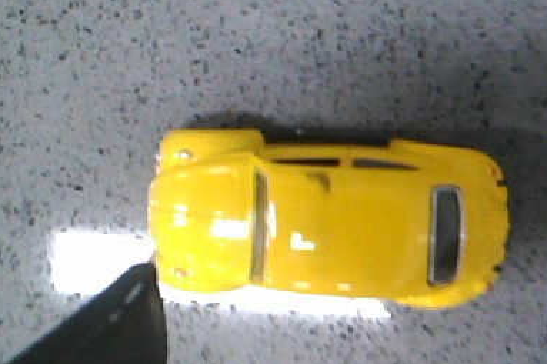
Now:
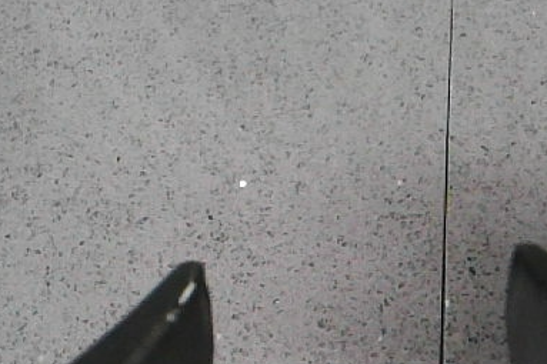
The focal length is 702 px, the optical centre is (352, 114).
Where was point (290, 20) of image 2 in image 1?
out of view
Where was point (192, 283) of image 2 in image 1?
on the gripper
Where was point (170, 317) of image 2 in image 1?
on the gripper
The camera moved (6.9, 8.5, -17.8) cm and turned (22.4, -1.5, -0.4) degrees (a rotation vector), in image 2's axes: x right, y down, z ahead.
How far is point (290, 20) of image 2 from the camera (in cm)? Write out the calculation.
Same point in image 1: out of view, so can't triangulate
Depth by eye ≈ 40.1 cm
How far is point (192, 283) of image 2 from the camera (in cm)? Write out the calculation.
Same point in image 1: it moves with the camera, so can't triangulate
Depth by eye ≈ 10.2 cm
